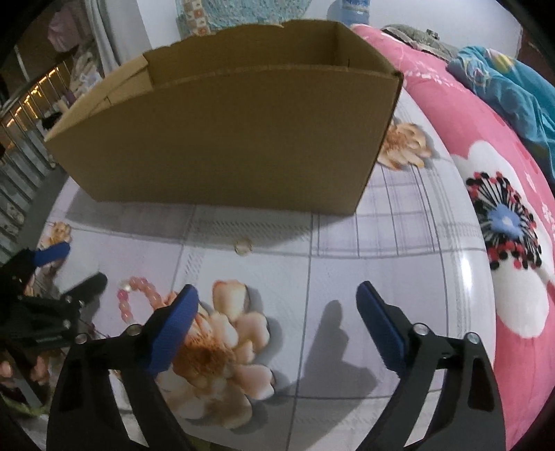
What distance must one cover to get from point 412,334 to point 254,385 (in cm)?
9.6

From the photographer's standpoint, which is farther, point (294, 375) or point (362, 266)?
point (362, 266)

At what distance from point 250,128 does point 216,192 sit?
0.068 m

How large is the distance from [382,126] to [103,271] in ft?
0.777

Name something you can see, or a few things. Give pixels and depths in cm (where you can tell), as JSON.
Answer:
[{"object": "bracelet", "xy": [139, 295]}, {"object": "open cardboard box", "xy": [225, 138], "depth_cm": 9.8}, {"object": "pink flowered blanket", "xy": [503, 242]}, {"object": "pale ring", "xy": [243, 246]}, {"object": "teal cloth", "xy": [513, 86]}]

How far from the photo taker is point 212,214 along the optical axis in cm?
16.3

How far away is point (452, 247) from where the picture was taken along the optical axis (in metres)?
0.114

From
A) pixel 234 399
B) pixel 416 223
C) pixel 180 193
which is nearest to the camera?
pixel 234 399

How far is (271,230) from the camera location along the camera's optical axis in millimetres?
152

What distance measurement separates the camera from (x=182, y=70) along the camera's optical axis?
0.225 meters

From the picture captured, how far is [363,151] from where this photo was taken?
9.4 cm

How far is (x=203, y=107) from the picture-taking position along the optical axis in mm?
80

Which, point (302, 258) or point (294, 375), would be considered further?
point (302, 258)

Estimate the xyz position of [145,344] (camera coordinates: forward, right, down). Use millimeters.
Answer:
(58, -47, 42)

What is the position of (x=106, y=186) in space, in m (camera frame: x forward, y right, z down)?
(0.156, -0.165, -0.040)

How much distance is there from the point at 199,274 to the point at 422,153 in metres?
0.219

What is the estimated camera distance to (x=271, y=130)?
9.1 centimetres

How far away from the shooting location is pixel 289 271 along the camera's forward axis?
0.452 feet
